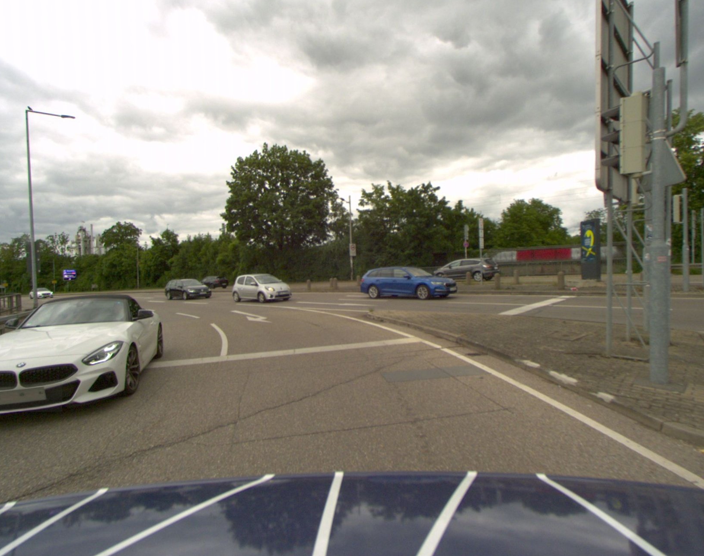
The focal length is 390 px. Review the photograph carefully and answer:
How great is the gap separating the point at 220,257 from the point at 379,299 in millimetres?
39376

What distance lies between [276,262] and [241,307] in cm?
3085

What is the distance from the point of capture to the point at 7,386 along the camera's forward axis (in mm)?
3973

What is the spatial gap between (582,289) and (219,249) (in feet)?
159

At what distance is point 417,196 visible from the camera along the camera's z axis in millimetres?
34387

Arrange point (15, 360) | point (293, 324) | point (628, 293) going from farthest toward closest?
point (293, 324), point (628, 293), point (15, 360)

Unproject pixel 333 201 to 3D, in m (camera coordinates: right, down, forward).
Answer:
(-2.27, -8.65, 44.69)

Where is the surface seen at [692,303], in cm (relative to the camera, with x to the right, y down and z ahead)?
(949, 73, 1139)

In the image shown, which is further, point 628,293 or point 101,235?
point 101,235

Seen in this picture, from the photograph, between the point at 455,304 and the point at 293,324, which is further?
the point at 455,304

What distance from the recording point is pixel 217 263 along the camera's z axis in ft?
174

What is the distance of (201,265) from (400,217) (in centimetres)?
3172

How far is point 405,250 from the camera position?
3621 cm

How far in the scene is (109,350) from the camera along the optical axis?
4805 millimetres

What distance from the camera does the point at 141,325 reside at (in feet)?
19.9

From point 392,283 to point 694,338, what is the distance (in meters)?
11.3

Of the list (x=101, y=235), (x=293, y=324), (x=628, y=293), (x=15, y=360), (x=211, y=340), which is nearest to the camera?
(x=15, y=360)

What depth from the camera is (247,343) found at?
9.29 meters

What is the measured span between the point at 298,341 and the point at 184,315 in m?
9.24

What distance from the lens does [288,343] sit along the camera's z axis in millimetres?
8999

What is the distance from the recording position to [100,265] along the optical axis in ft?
233

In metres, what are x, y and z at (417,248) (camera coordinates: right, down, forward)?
(5.92, -2.73, 36.67)

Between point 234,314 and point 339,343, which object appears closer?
point 339,343
